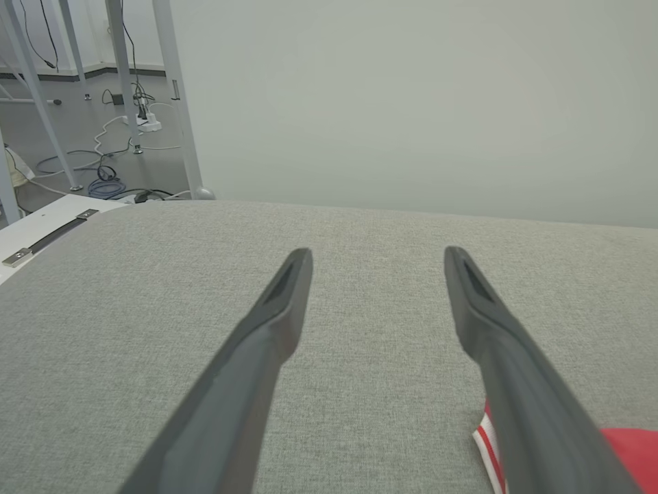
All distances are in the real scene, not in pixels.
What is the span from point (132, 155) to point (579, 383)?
5.640ft

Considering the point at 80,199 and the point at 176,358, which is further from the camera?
the point at 80,199

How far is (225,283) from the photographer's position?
32.1 centimetres

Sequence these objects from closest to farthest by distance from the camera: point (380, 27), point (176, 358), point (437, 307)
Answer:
1. point (176, 358)
2. point (437, 307)
3. point (380, 27)

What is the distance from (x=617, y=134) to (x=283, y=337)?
0.754m

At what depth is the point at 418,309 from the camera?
290mm

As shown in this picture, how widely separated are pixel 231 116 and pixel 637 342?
2.184ft

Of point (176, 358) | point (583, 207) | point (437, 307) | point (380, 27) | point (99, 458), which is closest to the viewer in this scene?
point (99, 458)

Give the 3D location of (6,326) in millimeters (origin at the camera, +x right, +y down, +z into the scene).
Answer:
(-265, 65, 292)

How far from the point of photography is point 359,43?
524 millimetres

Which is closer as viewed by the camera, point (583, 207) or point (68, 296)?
point (68, 296)

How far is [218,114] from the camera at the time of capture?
2.067 feet

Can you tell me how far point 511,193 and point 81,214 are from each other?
931 mm

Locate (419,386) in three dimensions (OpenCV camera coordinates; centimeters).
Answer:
(6.5, 9.9, 23.4)

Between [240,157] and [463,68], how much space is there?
0.442 metres

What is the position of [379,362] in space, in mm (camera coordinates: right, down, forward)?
(38, 87, 251)

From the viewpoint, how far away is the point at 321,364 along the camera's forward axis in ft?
0.820

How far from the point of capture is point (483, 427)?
199 millimetres

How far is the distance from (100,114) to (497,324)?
94.78 inches

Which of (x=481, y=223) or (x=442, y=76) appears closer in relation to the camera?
(x=481, y=223)

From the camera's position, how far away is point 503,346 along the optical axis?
68mm

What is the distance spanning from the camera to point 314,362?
252 millimetres

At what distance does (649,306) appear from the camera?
295 millimetres
